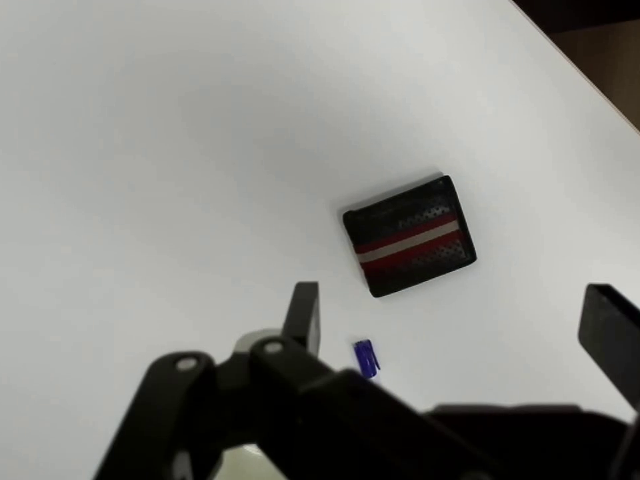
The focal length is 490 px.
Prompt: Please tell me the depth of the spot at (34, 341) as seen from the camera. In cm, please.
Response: About 53.6 cm

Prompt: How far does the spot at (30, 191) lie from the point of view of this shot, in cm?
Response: About 48.1 cm

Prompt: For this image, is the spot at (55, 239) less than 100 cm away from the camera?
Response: Yes

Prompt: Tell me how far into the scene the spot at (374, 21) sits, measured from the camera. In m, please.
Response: About 0.411 m

